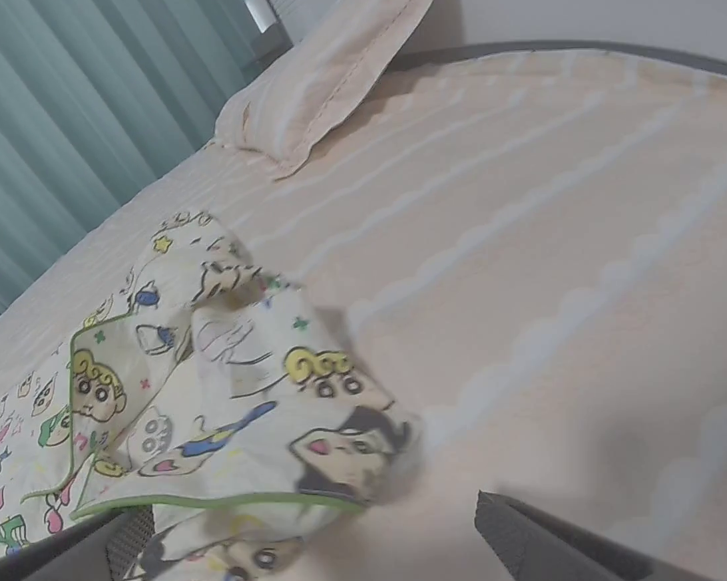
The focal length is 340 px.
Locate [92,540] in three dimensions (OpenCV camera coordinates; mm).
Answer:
(-56, 52, 46)

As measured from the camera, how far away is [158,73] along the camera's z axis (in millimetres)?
1156

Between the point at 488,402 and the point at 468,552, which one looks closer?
the point at 468,552

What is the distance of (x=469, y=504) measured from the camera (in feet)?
0.34

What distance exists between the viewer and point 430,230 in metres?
0.23

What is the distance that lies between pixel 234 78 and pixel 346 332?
1621 millimetres

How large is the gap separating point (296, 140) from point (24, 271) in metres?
1.57

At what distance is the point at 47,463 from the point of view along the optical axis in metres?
0.16

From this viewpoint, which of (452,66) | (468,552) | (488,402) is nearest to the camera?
(468,552)

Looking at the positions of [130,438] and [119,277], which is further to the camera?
[119,277]

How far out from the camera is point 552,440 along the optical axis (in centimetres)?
11.0

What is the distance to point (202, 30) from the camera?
118.0 cm

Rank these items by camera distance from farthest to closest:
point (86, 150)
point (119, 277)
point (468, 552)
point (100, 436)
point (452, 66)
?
point (86, 150), point (452, 66), point (119, 277), point (100, 436), point (468, 552)

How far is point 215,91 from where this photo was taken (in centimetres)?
133.3

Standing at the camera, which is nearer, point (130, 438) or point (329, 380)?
point (329, 380)

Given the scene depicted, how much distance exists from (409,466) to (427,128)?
351 mm

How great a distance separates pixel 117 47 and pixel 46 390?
4.778 feet

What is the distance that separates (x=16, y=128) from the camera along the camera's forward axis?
0.90m

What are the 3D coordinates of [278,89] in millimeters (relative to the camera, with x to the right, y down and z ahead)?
(-112, -291, 453)

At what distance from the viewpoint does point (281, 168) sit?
43.8cm

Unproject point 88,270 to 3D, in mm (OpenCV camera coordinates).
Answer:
(-541, -55, 556)

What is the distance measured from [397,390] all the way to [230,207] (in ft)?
1.15

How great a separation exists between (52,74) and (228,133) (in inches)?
41.22
